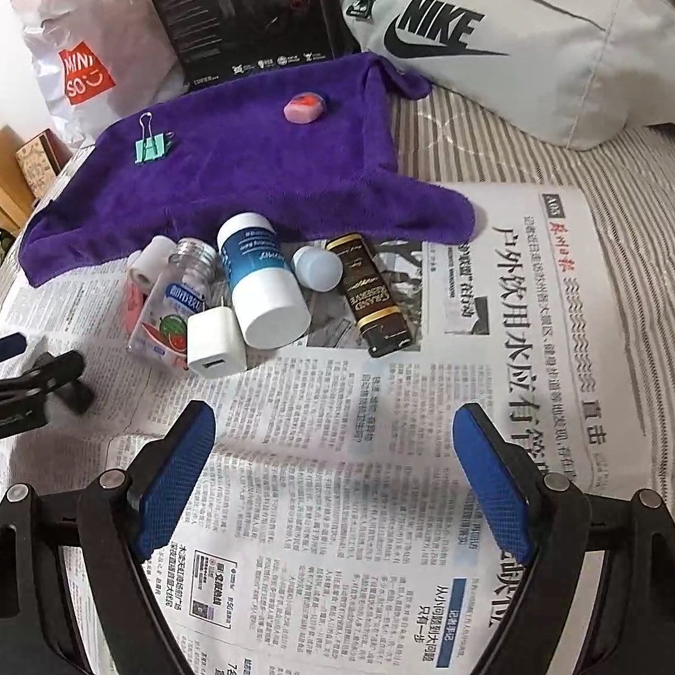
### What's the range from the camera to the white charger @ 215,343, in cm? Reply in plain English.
The distance between the lens and the white charger @ 215,343 is 17 centimeters.

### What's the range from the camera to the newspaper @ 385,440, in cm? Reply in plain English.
The distance between the lens and the newspaper @ 385,440 is 16 centimeters.

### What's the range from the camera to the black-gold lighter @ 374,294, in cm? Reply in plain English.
The distance between the lens and the black-gold lighter @ 374,294 is 19 centimeters.

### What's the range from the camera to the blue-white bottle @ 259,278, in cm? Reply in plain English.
The distance between the lens and the blue-white bottle @ 259,278 is 18 centimeters.

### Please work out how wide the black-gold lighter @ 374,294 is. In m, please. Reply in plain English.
The black-gold lighter @ 374,294 is roughly 0.02 meters across.

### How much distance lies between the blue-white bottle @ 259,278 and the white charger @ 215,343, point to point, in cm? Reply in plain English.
The segment joining the blue-white bottle @ 259,278 and the white charger @ 215,343 has a length of 4 centimeters.

